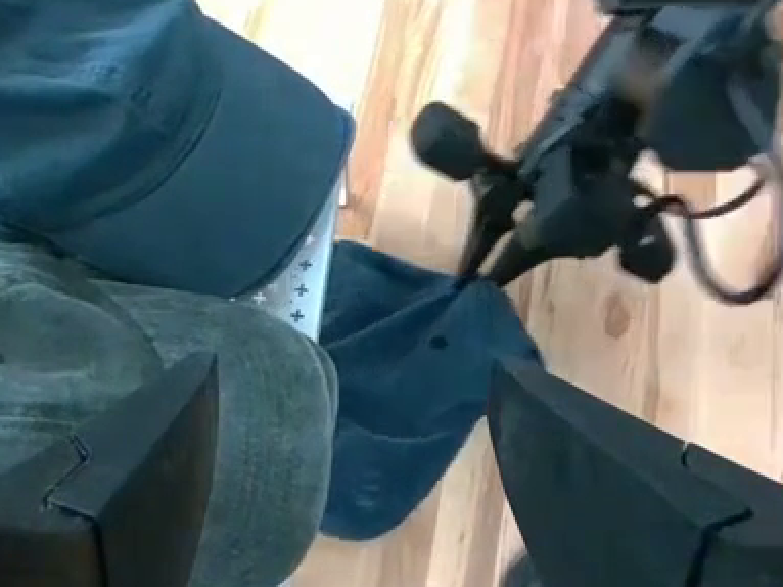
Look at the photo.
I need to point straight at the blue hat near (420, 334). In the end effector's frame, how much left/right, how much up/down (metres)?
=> Right: 0.08 m and down: 0.14 m.
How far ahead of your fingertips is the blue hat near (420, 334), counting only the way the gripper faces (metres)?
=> 0.33 m.
